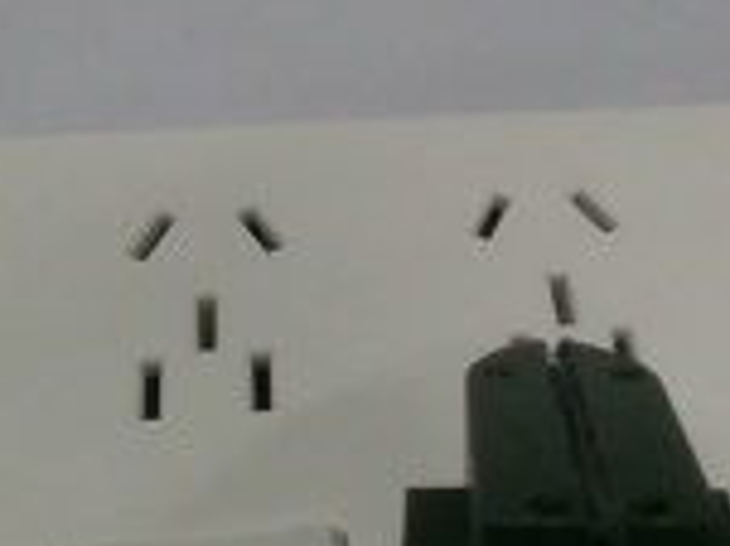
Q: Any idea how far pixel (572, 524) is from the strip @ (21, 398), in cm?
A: Looks like 7.2 centimetres.
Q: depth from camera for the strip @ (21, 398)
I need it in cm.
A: About 12.3 centimetres.
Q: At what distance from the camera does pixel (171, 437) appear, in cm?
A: I'd say 11.9 centimetres.
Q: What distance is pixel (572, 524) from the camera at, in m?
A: Depth: 0.077 metres.
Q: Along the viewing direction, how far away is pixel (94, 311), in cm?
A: Roughly 13.0 centimetres.
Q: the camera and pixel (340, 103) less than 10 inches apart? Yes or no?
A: yes
